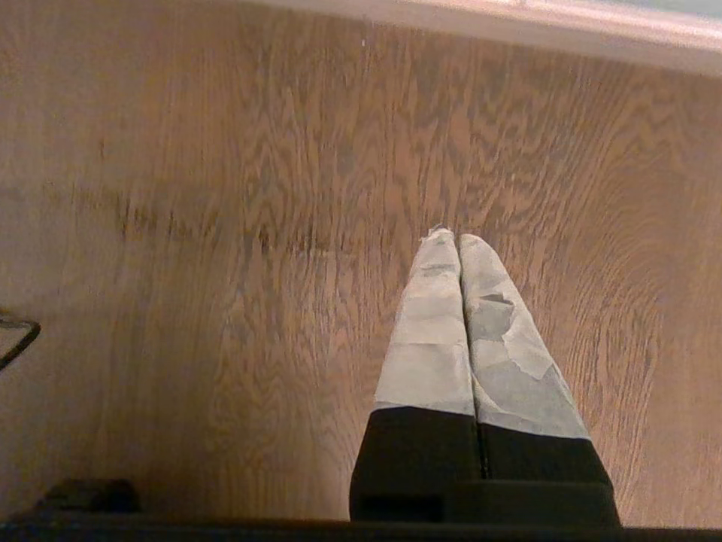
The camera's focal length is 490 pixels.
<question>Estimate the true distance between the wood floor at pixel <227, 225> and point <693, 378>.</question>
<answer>58.7 cm</answer>
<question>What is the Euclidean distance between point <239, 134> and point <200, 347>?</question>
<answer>25.4 cm</answer>
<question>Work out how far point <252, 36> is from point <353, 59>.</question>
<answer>12.0 cm</answer>
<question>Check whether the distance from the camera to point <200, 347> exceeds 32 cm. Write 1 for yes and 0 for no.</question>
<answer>1</answer>
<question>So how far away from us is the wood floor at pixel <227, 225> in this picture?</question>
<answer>58.7 cm</answer>
